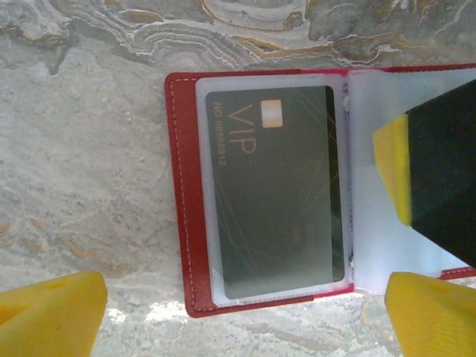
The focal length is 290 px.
Question: Question for the scene: gripper goes 1.7 cm ahead in its facing direction — is the red card holder near (182, 223) still beyond it?
Answer: Yes.

Question: Is the target, the black VIP credit card near (275, 193), left or right of where the fingers are?
Answer: right

Question: How much approach distance remains between the fingertips and the black VIP credit card near (275, 193), in centimetres? Leave out the unit.
Answer: 3.9

Question: You're looking through the wrist camera. How would you move to aim straight at the red card holder near (182, 223), in centimetres? Leave out the unit. Count right and down as positive.
Answer: (-2.7, -0.1)

Question: In the wrist camera's image, what's the vertical gap between the black VIP credit card near (275, 193) and the gripper's pointing direction, in centimetres? Leave out the unit. Count down as positive.
Answer: -1.3

